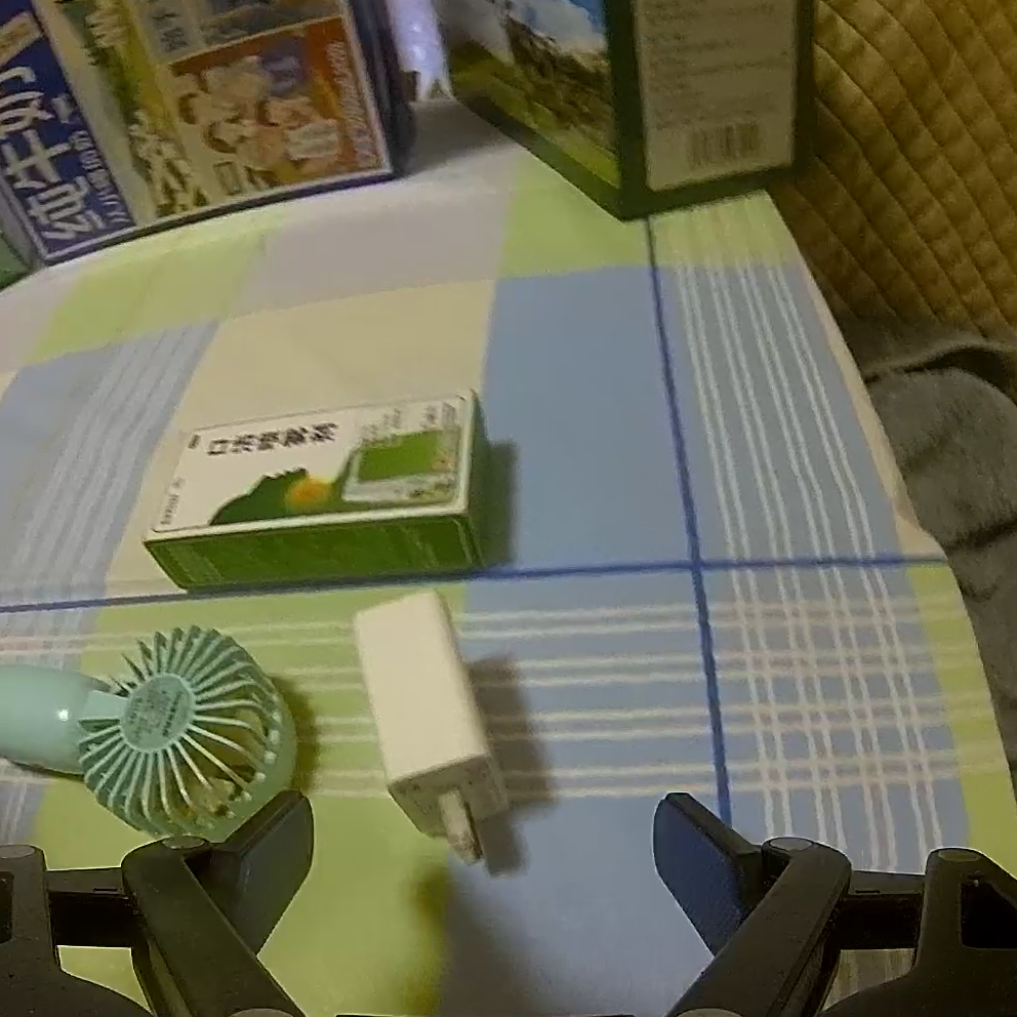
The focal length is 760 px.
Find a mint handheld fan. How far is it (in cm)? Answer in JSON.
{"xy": [159, 723], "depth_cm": 20.0}
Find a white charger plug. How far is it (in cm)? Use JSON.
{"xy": [428, 719], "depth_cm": 18.2}
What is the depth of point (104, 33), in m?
0.306
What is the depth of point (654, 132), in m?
0.313
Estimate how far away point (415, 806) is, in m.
0.188
